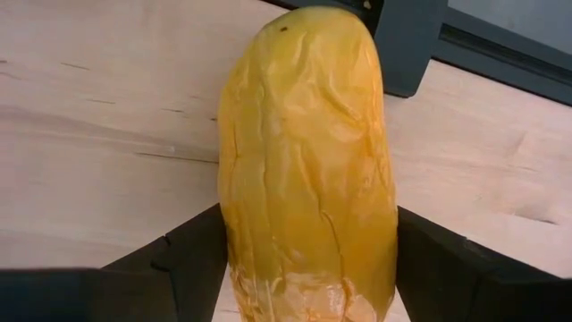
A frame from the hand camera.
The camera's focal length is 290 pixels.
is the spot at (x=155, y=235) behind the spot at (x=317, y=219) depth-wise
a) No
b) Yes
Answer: b)
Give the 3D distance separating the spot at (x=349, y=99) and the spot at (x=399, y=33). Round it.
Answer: 2 inches
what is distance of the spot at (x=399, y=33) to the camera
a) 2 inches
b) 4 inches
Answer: b)
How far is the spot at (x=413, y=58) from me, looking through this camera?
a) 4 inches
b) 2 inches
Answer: a)
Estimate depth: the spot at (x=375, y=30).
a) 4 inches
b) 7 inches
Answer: a)
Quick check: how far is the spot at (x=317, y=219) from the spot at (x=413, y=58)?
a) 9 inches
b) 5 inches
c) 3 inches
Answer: c)
